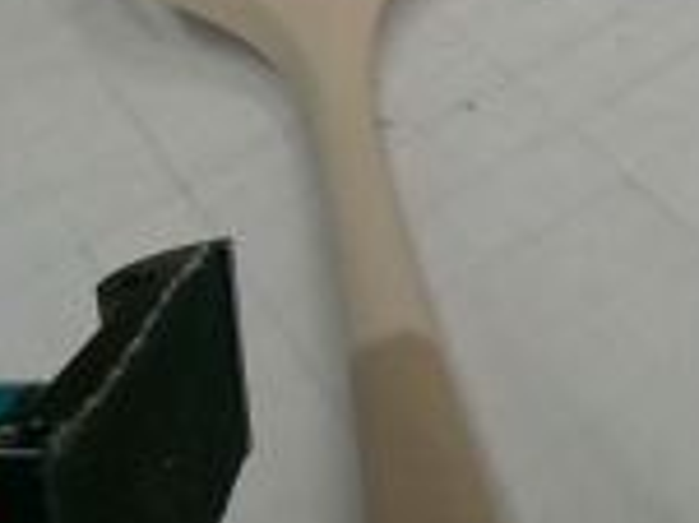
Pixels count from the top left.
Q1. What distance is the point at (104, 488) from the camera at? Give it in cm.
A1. 7.6 centimeters

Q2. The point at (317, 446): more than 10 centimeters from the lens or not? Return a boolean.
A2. true

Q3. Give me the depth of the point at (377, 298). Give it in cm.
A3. 18.2 centimeters

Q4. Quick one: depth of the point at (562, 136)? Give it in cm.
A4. 20.2 centimeters

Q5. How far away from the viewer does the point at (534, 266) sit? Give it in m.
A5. 0.183 meters

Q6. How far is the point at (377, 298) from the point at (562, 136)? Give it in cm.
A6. 5.4 centimeters

